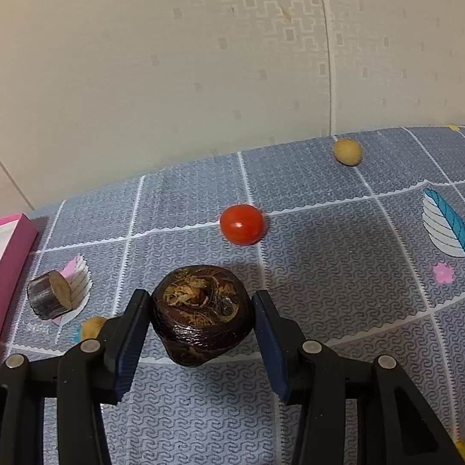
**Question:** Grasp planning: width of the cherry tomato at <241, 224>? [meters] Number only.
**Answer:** 0.031

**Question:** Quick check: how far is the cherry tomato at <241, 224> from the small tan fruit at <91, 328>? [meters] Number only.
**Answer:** 0.113

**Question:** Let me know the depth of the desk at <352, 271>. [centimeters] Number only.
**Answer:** 14.5

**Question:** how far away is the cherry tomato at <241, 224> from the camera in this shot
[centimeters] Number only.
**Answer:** 16.8

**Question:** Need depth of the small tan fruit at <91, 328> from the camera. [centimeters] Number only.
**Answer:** 13.5

